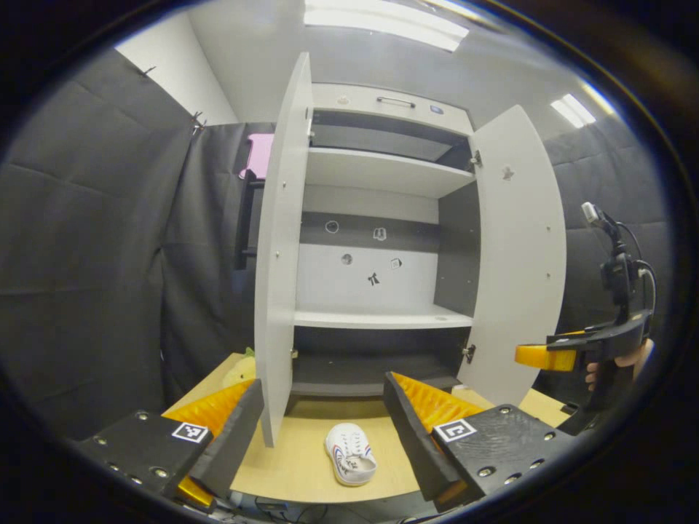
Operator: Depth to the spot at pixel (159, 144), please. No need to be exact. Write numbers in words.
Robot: sixty-six centimetres
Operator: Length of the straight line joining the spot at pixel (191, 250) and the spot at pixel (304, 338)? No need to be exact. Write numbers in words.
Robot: sixty-three centimetres
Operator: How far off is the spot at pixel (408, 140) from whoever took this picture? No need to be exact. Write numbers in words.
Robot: sixty-six centimetres
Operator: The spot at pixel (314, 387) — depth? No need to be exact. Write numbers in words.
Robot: forty-eight centimetres
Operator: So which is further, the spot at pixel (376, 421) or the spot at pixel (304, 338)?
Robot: the spot at pixel (304, 338)
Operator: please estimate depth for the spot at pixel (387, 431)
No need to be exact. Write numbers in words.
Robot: forty-two centimetres
